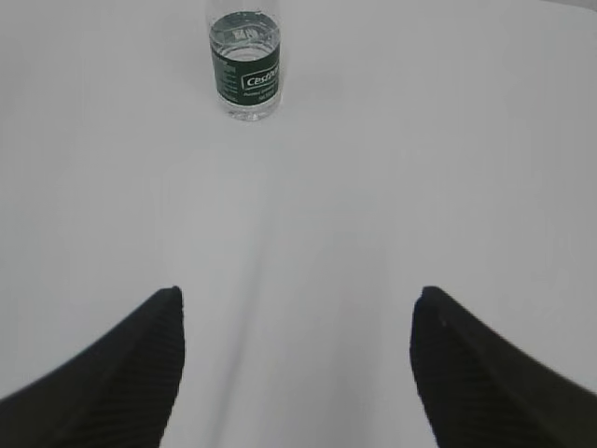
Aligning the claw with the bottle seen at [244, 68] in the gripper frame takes 37 millimetres to the left and 20 millimetres up.
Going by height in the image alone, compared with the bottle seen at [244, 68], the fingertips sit lower.
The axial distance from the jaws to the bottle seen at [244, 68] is 302 millimetres.
